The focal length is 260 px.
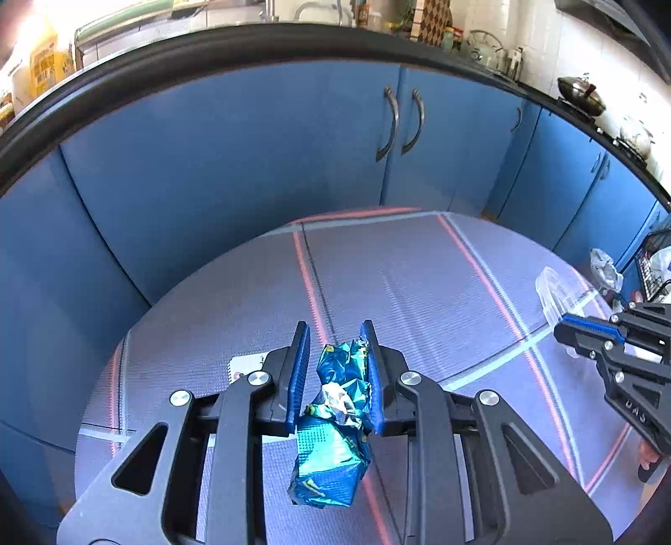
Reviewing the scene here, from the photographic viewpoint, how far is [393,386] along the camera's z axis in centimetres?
7.8

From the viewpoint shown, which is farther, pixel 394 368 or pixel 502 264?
pixel 502 264

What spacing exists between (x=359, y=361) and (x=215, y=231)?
0.184m

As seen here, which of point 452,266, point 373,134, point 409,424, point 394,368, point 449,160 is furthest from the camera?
point 449,160

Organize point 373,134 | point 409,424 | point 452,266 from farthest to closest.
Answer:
point 373,134
point 452,266
point 409,424

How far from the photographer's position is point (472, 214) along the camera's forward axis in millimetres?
933

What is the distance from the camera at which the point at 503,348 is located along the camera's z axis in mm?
157

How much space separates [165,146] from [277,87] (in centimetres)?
10.4

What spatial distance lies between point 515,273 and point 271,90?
276mm

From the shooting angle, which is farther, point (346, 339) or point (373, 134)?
point (373, 134)

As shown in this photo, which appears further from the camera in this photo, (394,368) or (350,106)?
(350,106)

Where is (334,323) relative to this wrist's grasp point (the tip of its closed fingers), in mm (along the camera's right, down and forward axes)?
(0, 1, 38)

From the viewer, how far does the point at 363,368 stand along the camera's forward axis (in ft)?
0.345

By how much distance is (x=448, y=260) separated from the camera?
211 millimetres

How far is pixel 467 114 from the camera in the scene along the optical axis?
1.411ft

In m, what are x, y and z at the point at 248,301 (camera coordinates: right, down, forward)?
(-0.061, 0.023, 0.175)

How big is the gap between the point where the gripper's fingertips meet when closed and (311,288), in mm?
62

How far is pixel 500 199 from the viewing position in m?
1.153

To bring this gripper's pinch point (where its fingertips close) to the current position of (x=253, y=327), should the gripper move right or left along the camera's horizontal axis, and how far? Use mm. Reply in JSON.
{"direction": "left", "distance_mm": 53}

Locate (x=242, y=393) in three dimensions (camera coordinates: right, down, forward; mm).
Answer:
(-28, 38, 70)

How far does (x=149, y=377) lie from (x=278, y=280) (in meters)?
0.121

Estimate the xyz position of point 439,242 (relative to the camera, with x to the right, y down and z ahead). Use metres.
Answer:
(0.097, -0.024, 0.225)

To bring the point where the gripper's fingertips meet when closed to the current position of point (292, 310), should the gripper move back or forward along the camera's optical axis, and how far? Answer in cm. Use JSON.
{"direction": "forward", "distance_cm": 4.3}

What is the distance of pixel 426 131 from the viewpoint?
0.367 meters

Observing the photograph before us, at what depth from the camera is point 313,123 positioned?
225mm

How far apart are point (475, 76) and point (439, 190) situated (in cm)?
29.3

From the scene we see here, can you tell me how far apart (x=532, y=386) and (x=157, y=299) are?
339 mm
